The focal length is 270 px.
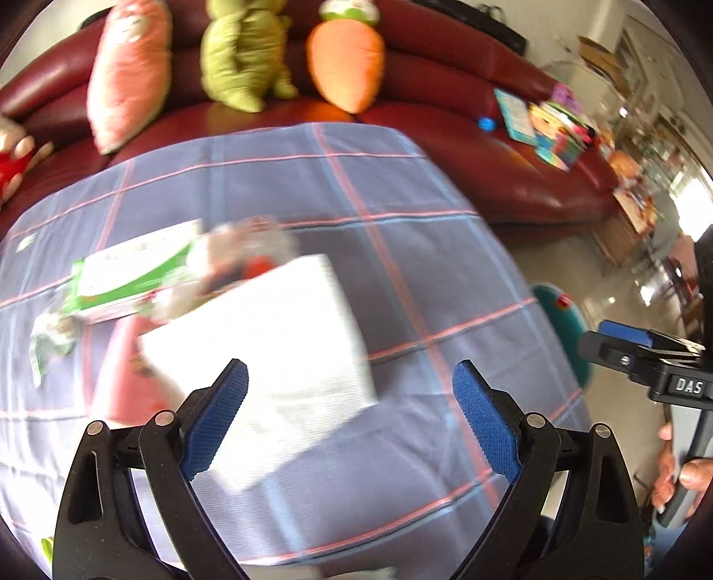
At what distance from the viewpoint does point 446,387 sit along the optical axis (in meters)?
0.23

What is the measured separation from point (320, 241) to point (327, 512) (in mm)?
261

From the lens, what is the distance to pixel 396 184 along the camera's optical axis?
382mm

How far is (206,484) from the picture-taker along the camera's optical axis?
0.15 meters

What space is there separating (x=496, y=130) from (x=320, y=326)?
1.35 meters

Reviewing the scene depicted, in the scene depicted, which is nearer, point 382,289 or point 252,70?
point 382,289

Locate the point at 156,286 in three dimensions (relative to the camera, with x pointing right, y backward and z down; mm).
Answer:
(-164, -192, -3)

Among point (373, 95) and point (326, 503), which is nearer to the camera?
point (326, 503)

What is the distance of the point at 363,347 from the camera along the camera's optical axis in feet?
0.79

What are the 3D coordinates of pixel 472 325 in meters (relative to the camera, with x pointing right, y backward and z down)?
(0.134, -0.274, 0.038)

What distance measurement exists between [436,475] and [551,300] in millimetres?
456

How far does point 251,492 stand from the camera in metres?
0.15

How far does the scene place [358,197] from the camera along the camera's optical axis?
13.66 inches

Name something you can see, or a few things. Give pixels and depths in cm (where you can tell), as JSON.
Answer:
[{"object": "green plush toy", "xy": [243, 58]}, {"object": "dark red leather sofa", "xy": [467, 147], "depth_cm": 67.7}, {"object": "pink cushion", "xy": [129, 76]}, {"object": "carrot cushion", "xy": [345, 62], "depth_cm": 59.6}]

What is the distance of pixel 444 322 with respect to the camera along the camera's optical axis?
0.27 meters

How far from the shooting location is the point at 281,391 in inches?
6.23

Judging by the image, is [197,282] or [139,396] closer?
[139,396]

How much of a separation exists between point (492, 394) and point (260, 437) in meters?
0.15
